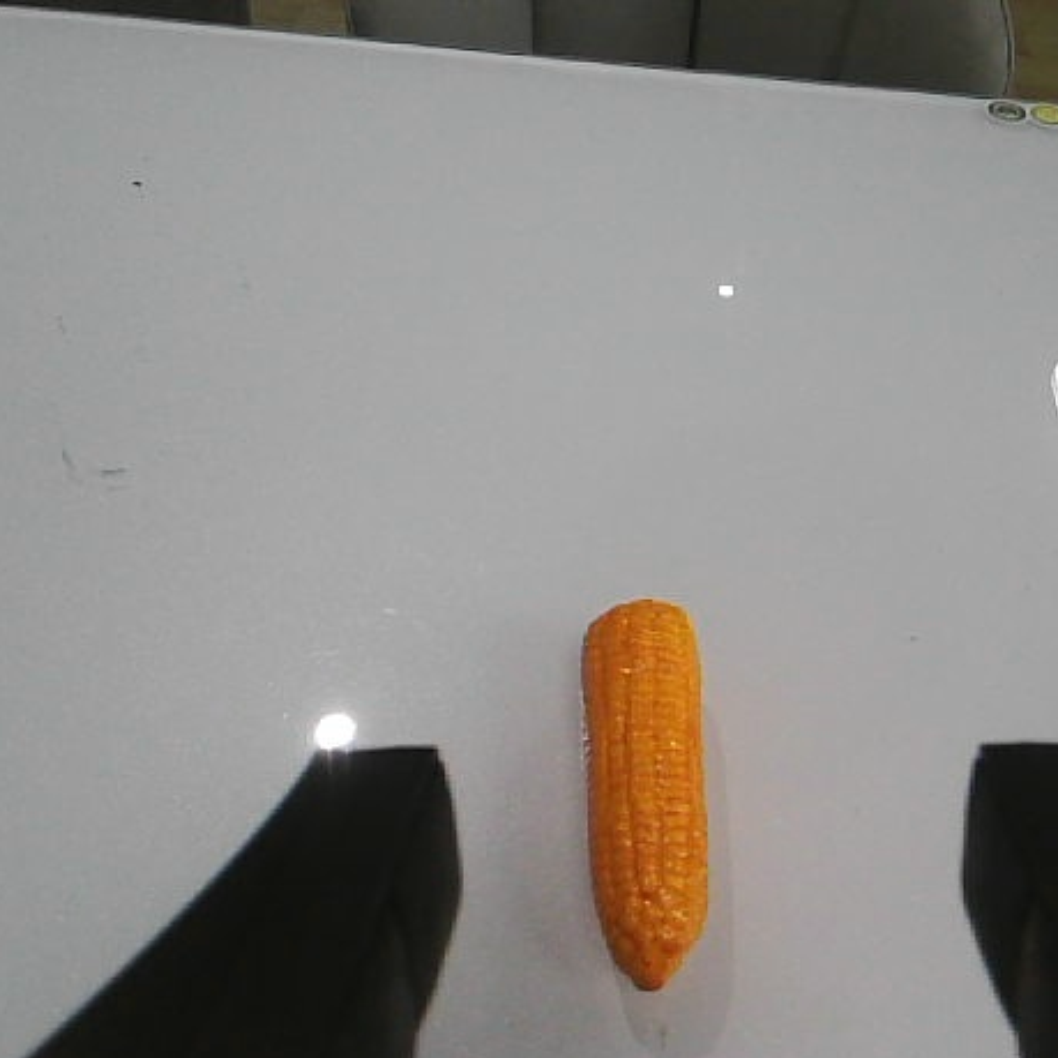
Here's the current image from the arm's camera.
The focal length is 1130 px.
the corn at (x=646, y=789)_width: 3.9 cm
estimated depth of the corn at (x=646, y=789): 37.3 cm
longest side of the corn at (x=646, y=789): 13.3 cm
